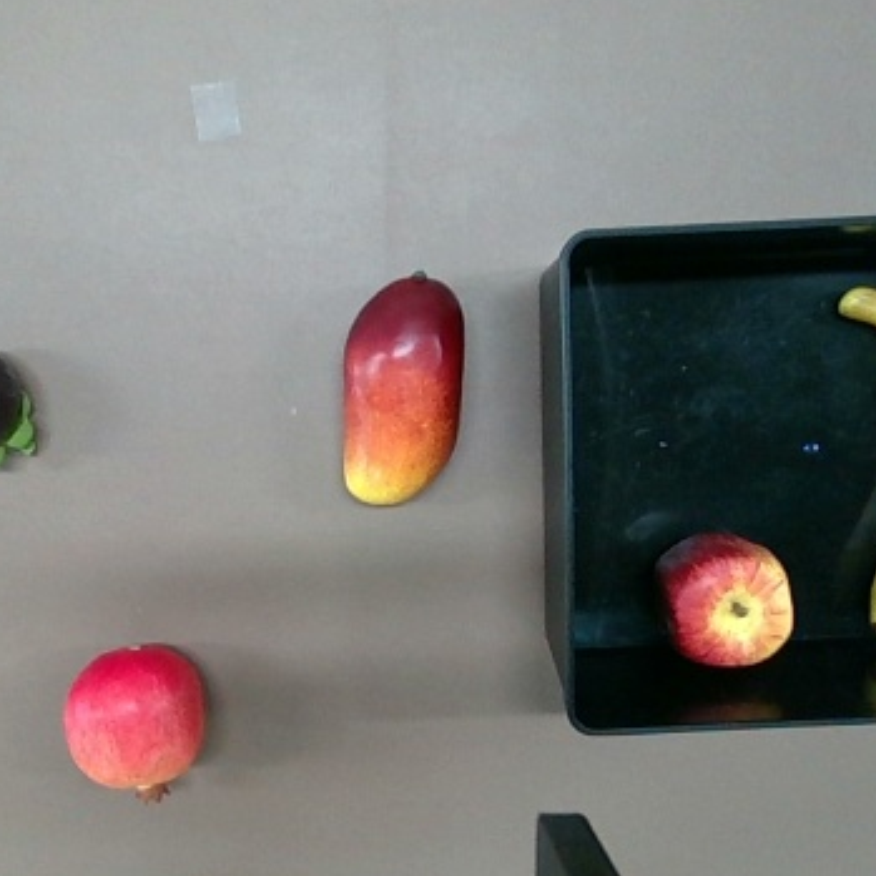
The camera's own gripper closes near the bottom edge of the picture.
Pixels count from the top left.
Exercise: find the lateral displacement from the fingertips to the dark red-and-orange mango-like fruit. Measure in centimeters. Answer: 5.4 to the right
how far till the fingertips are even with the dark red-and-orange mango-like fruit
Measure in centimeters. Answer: 33.3
